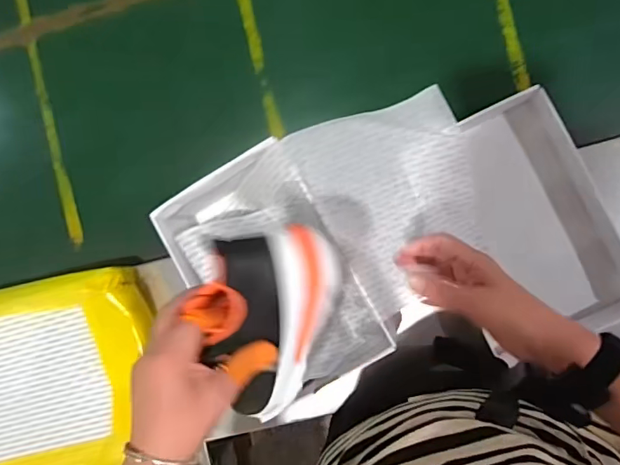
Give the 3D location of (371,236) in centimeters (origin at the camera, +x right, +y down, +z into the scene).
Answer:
(7.7, 0.5, 60.2)

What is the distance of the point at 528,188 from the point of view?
0.644 m

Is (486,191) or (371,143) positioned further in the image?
(486,191)

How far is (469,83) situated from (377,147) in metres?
0.299

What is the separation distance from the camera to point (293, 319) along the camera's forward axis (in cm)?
41.7

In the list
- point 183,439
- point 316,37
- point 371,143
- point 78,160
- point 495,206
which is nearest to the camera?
point 183,439

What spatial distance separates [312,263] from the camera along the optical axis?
40.3 centimetres

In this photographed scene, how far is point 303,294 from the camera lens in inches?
15.81

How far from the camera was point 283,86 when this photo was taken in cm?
84.6

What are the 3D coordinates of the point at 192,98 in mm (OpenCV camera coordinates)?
(-188, -216, 796)

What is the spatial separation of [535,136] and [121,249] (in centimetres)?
61.5

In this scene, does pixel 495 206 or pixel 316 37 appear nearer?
pixel 495 206

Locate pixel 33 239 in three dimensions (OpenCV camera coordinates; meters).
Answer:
(-0.557, 0.015, 1.014)

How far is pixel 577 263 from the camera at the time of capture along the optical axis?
62.1cm

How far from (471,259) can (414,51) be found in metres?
0.520

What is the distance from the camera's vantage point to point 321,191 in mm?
590

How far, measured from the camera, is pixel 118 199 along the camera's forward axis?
761 millimetres

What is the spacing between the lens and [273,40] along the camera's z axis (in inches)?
32.66

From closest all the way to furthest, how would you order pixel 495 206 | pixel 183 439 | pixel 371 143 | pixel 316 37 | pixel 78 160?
pixel 183 439 < pixel 371 143 < pixel 495 206 < pixel 78 160 < pixel 316 37

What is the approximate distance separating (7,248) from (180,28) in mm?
570

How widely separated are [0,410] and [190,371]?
53.0 centimetres

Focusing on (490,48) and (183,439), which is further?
(490,48)

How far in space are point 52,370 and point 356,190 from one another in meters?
0.505
